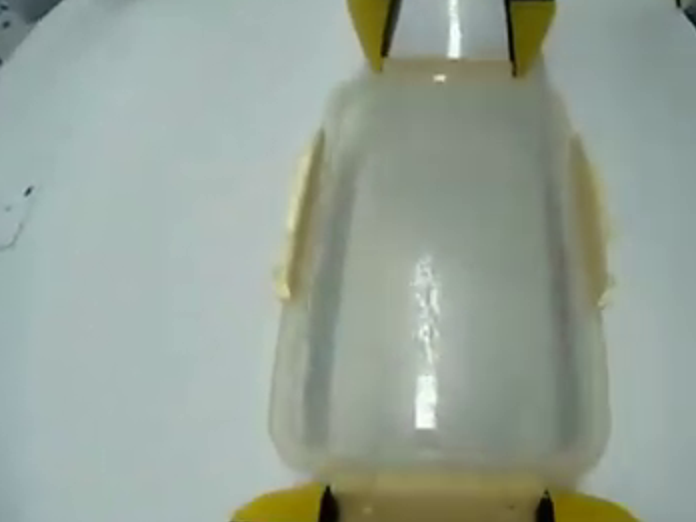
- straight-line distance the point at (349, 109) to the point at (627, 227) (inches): 6.2
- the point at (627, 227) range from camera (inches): 6.5
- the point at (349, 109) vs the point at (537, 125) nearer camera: point at (537, 125)
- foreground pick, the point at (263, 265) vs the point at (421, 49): point at (263, 265)
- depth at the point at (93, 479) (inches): 6.7
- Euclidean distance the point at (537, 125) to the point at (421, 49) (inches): 4.2
